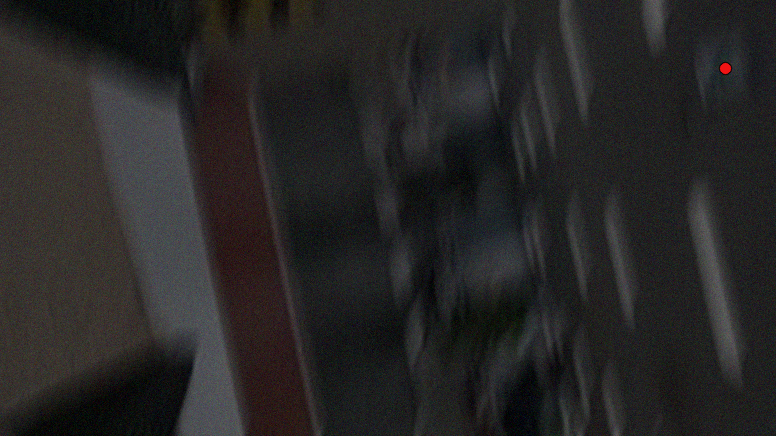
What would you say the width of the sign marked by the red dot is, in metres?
0.22 m

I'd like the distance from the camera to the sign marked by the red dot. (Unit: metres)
2.77 m

